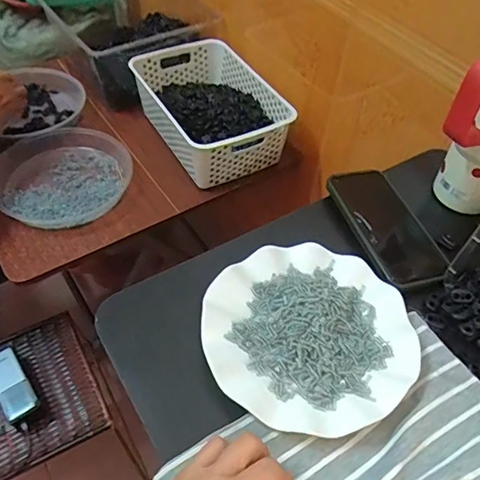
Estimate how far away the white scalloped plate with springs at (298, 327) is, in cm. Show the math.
Edges: (201, 340), (419, 340)
True size ≈ 19.6 cm
Size in the image = 419 − 201 = 218 px
Focal length ≈ 470 px
Depth = focal length × true size ÷ size in the image = 470 × 19.6 ÷ 218 = 42.3 cm
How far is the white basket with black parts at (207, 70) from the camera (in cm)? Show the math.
Edges: (173, 46), (263, 169)
True size ≈ 29.6 cm
Size in the image = √((263 − 173)² + (169 − 46)²) = 152 px
Depth = focal length × true size ÷ size in the image = 470 × 29.6 ÷ 152 = 91.5 cm
